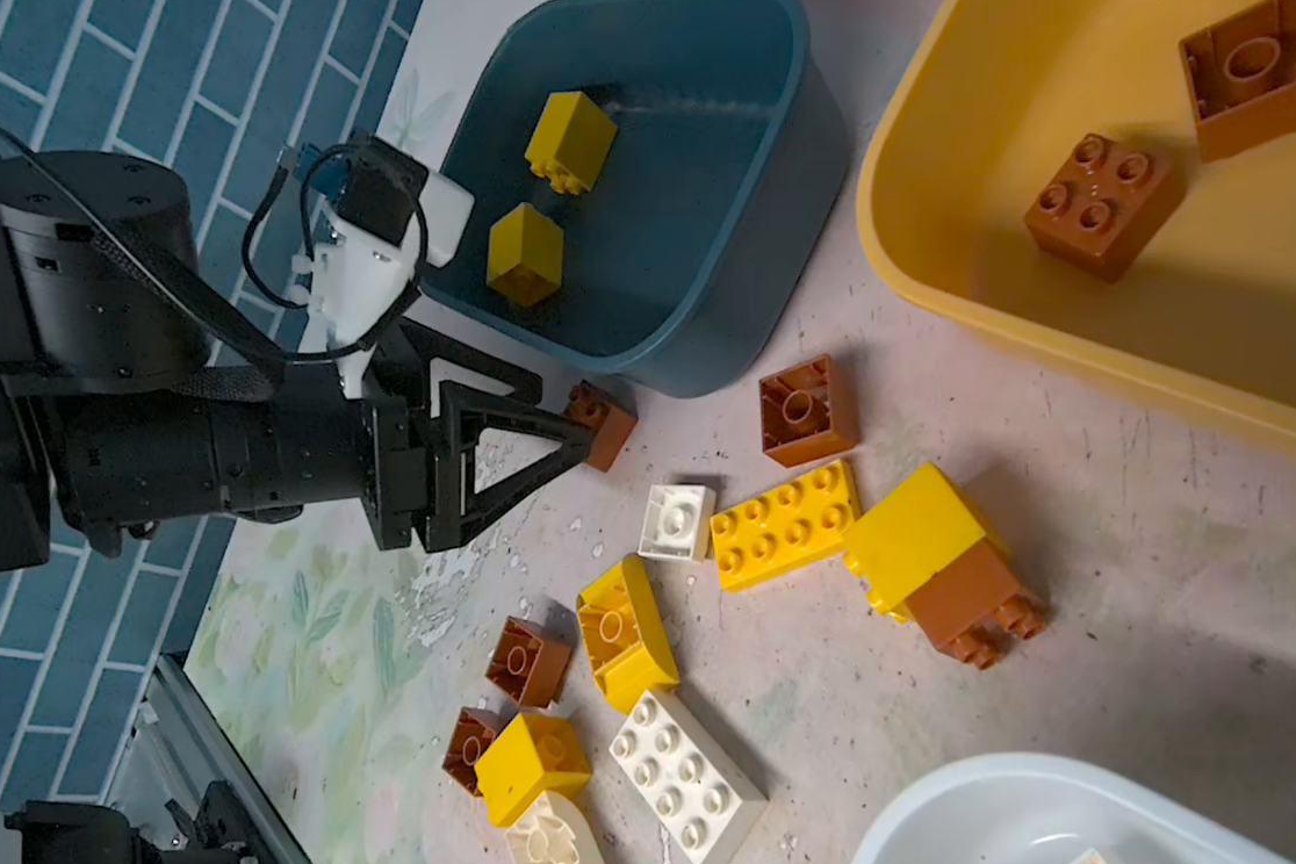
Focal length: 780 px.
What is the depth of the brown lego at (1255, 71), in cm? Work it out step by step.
Physical size ≈ 3.9 cm
Edge pixels: (1233, 15), (1281, 135)
Size in pixels = sqrt((1281 - 1233)^2 + (135 - 15)^2) = 129 px
Distance = focal length * physical size / size in pixels = 780 * 3.9 / 129 = 23.6 cm
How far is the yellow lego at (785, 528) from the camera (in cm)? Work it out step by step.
Physical size ≈ 6.3 cm
Edge pixels: (716, 559), (857, 496)
Size in pixels = sqrt((857 - 716)^2 + (559 - 496)^2) = 154 px
Distance = focal length * physical size / size in pixels = 780 * 6.3 / 154 = 31.9 cm
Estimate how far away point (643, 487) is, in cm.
39.0
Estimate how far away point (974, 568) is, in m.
0.245
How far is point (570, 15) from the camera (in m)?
0.420
